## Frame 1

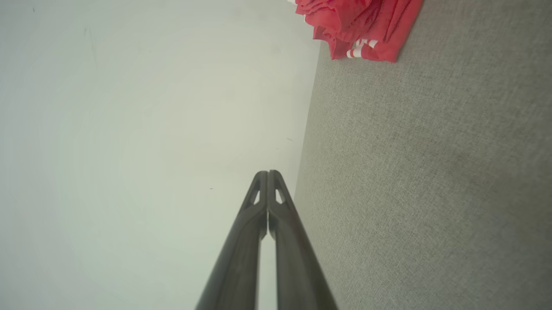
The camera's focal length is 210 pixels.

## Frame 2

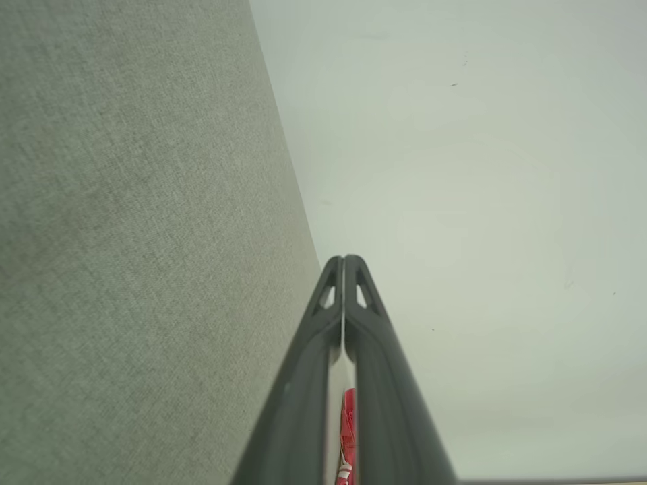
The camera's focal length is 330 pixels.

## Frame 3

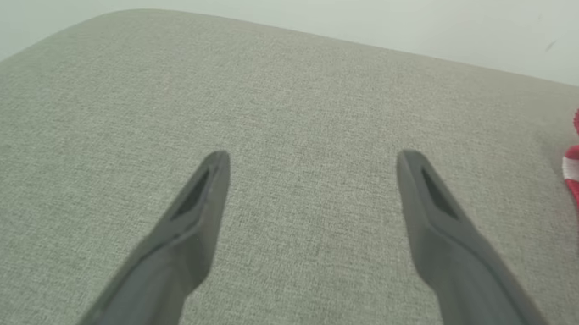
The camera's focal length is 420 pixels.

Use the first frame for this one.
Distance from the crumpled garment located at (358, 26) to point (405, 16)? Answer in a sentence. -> The 3D distance between point (405, 16) and the crumpled garment located at (358, 26) comes to 6.2 centimetres.
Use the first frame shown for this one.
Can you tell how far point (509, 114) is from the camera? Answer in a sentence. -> From where the picture was taken, point (509, 114) is about 11.0 centimetres away.
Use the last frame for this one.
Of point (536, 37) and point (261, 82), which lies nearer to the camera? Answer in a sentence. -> Of point (536, 37) and point (261, 82), nearest the camera position is point (261, 82).
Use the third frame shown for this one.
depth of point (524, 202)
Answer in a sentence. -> From the look of it, point (524, 202) is 25.6 centimetres from the camera.
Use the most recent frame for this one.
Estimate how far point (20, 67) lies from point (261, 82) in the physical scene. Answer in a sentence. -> Point (261, 82) and point (20, 67) sit about 21.4 centimetres from each other.
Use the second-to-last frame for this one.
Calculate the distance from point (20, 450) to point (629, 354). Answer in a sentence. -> As the crow flies, point (20, 450) to point (629, 354) is 84.2 centimetres.
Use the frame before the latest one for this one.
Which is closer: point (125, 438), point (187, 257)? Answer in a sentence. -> Between point (125, 438) and point (187, 257), the one that comes first in depth is point (125, 438).
